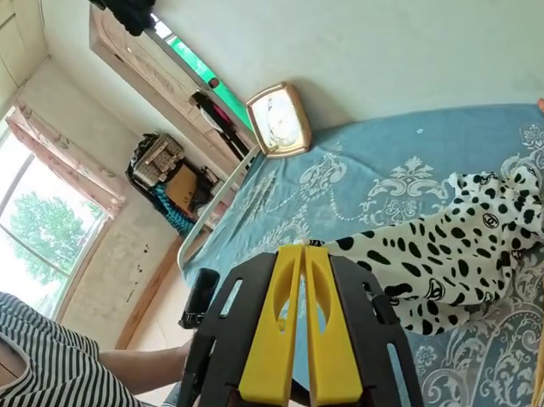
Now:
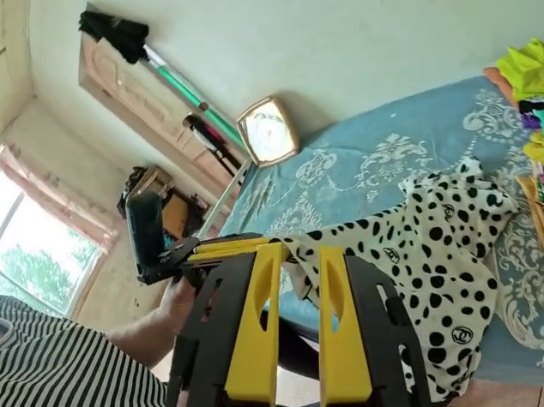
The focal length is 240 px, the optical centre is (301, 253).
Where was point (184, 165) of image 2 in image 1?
[195, 138]
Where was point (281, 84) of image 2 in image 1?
[297, 70]
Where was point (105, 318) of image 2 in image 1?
[107, 281]
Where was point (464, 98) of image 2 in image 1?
[509, 132]
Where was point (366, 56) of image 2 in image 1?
[399, 53]
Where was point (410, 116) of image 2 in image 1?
[440, 138]
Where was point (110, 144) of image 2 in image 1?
[122, 107]
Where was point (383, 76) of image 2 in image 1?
[417, 81]
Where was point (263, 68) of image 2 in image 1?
[277, 51]
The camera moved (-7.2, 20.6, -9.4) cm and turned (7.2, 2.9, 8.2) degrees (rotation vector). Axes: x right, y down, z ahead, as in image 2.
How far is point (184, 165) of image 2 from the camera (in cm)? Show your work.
In image 1: (195, 138)
Lens distortion: too large to triangulate
Estimated depth ~ 219.7 cm
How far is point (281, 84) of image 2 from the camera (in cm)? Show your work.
In image 1: (297, 70)
Lens distortion: too large to triangulate
Estimated depth ~ 109.5 cm
